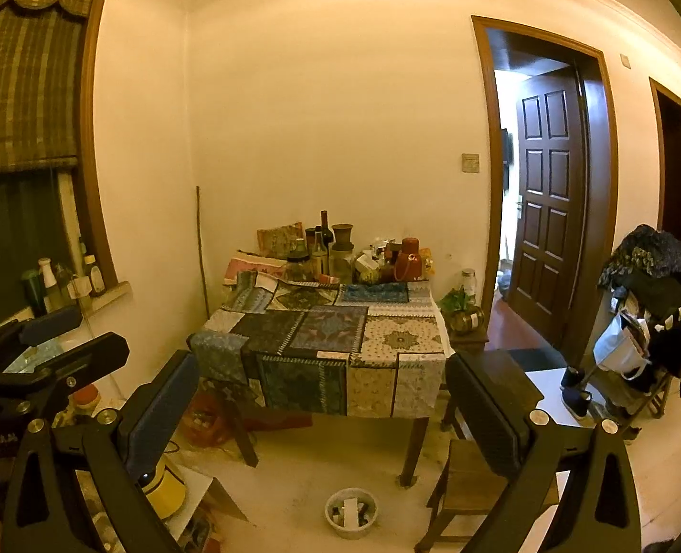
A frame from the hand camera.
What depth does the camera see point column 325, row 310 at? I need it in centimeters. 96 cm
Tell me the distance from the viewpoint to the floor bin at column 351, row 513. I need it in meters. 0.76 m
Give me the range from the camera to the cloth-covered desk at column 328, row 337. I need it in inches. 32 in
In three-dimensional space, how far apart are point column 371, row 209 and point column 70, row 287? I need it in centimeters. 127 cm
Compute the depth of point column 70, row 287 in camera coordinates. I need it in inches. 27 in
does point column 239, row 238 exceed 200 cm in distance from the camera no
